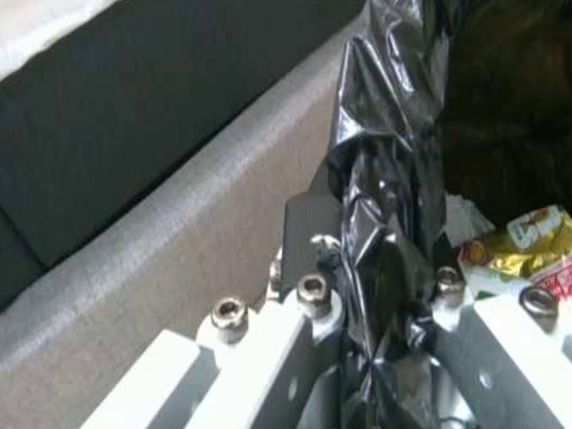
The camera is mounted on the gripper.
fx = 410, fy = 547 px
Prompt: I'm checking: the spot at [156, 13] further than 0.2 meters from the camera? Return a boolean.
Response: true

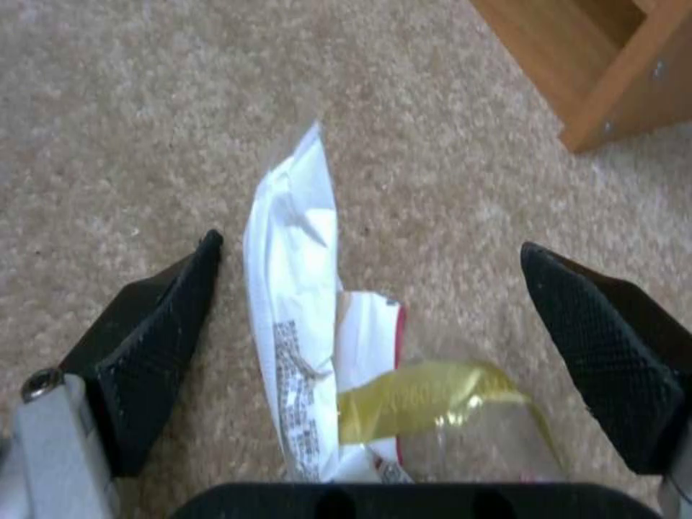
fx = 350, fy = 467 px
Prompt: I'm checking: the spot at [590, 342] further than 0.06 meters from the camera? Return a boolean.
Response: true

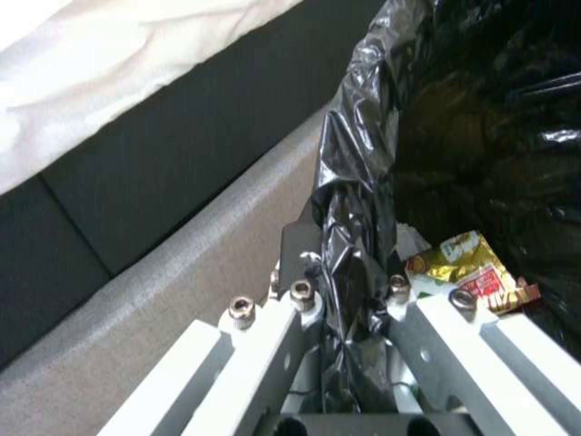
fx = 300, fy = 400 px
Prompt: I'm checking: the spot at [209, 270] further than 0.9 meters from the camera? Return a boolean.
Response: false

